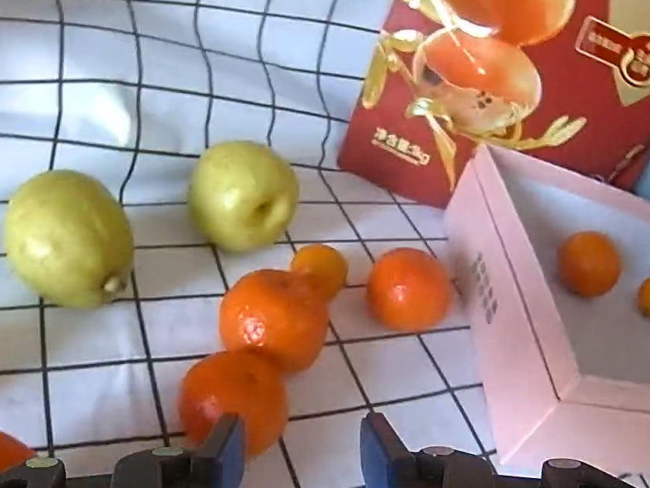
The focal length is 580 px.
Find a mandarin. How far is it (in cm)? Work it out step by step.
Pixel: (274, 312)
Endpoints: (224, 296), (326, 336)
Size in pixels = √((326 - 224)² + (336 - 296)²) = 110 px
Real size ≈ 4.7 cm
Depth = focal length · real size / size in pixels = 580 · 4.7 / 110 = 24.8 cm
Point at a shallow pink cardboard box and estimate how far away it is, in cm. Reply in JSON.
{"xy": [603, 385], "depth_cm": 21.2}
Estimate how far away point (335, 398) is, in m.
0.259
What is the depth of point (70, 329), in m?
0.249
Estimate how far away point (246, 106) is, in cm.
35.2
